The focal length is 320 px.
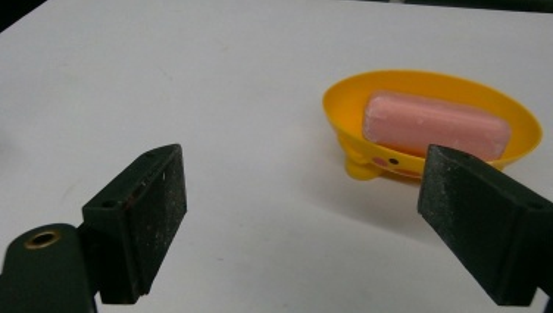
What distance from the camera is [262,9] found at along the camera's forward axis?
40.1 cm

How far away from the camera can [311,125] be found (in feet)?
0.92

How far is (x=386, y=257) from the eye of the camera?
0.20 m

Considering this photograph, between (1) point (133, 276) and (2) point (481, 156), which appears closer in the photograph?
(1) point (133, 276)

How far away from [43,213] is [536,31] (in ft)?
1.58

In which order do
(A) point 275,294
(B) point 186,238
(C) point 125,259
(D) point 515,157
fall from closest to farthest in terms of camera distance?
(C) point 125,259
(D) point 515,157
(A) point 275,294
(B) point 186,238

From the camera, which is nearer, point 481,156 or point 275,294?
point 481,156

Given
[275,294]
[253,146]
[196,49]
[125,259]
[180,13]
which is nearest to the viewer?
[125,259]

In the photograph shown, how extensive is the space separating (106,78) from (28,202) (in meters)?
0.16

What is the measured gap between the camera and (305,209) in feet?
0.77

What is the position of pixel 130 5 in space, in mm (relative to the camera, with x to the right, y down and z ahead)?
(-214, -222, 461)

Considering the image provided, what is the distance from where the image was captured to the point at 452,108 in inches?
7.01

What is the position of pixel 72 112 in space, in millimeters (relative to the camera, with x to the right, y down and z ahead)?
(-218, -47, 339)

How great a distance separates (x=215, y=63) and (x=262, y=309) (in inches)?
10.03

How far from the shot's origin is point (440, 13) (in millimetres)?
346

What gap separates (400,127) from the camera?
0.18 m

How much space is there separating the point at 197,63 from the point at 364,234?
0.26 m

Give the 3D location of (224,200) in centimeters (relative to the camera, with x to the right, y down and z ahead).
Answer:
(-4.0, 3.4, 24.8)

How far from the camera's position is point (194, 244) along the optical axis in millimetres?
230

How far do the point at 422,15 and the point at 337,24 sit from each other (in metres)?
0.09

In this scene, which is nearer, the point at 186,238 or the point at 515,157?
the point at 515,157

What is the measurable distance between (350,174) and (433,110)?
8.2 centimetres

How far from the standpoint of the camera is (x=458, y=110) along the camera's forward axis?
0.18 meters
